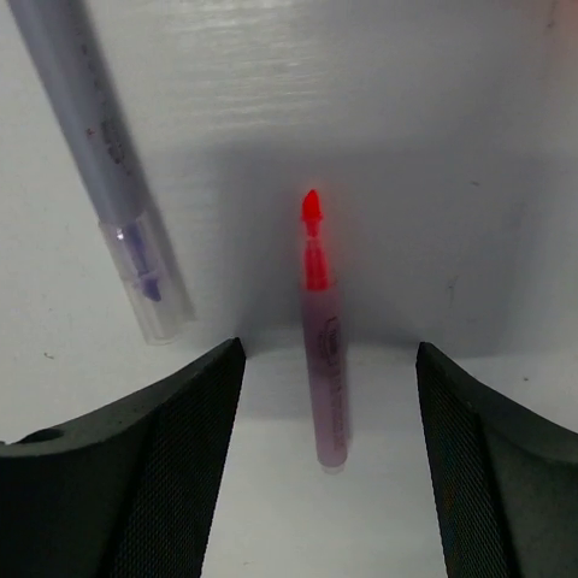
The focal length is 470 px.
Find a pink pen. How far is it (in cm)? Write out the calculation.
Position in the image: (325, 348)
Edge pixels: (303, 332), (340, 328)
Span in the image = √((340 − 303)² + (332 − 328)²) = 37 px
Real span ≈ 1.2 cm
Distance from the camera = focal length × real span / span in the image = 470 × 1.2 / 37 = 15.2 cm
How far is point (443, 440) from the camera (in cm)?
10.3
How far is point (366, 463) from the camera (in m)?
0.18
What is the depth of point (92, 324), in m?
0.15
